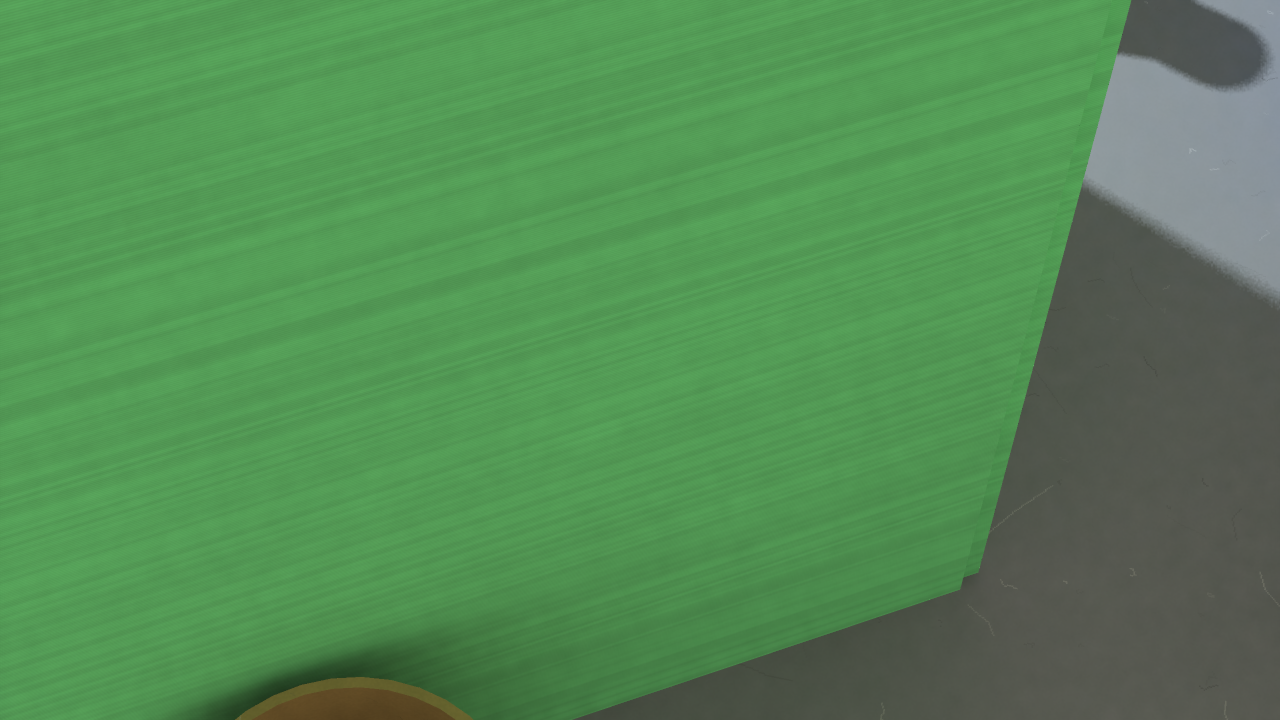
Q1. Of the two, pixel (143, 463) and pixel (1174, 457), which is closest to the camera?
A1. Pixel (143, 463)

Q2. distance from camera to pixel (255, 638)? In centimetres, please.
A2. 63.8 centimetres

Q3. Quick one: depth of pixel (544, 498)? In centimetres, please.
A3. 63.4 centimetres

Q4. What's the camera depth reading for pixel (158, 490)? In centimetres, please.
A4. 56.7 centimetres

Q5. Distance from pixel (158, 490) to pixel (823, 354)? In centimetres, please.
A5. 16.9 centimetres

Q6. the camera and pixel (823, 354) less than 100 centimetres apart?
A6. Yes

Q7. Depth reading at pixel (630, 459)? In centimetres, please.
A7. 63.4 centimetres

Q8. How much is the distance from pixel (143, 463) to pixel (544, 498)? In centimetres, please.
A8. 11.7 centimetres

